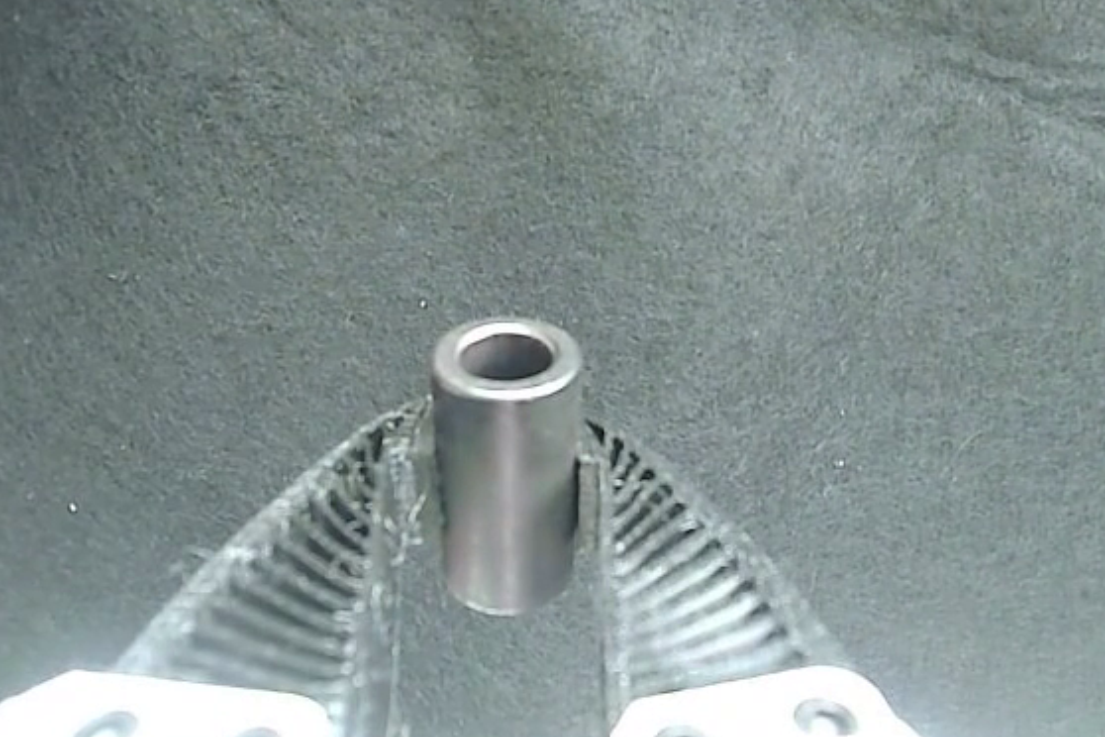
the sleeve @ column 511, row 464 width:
1.8 cm.
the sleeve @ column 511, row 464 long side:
4.1 cm.
